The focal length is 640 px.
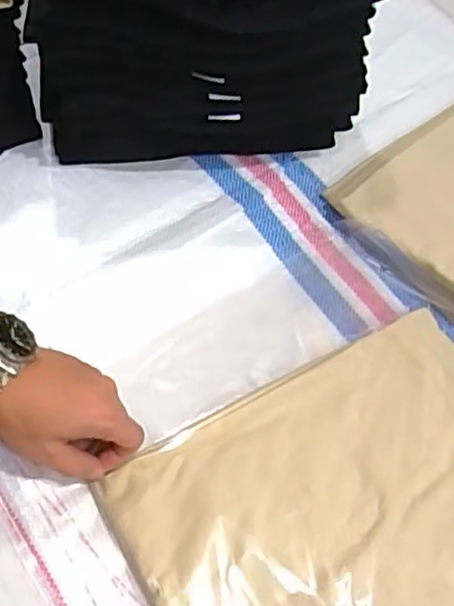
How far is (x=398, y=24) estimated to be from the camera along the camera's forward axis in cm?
78.5

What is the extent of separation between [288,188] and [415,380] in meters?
0.235

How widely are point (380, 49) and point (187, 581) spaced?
622 millimetres

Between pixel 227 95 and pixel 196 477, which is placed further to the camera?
pixel 227 95

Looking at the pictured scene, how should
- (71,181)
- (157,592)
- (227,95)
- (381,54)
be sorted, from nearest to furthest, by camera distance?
(157,592) → (227,95) → (71,181) → (381,54)

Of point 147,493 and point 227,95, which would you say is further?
point 227,95

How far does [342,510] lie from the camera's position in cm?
50.8

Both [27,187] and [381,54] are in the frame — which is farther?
[381,54]

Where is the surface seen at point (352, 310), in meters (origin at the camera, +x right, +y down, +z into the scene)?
(0.118, 0.008, 0.619)

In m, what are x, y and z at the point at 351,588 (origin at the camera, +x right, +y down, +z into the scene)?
(0.092, 0.212, 0.479)

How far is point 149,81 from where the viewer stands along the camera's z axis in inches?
22.08

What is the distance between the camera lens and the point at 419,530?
20.02 inches

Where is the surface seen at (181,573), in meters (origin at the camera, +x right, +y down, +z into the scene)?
(-0.034, 0.199, 0.465)

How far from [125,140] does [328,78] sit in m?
0.198

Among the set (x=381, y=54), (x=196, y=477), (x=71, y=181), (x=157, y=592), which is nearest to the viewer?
(x=157, y=592)

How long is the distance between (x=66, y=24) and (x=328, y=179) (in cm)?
30.7

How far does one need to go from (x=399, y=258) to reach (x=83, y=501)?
1.172 ft

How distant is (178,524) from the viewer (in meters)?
0.485

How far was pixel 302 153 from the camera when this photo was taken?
69.3 centimetres

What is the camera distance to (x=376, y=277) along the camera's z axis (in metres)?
0.633

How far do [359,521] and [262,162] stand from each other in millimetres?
370

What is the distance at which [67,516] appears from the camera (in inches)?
19.28

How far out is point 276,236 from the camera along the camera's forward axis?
2.099 ft
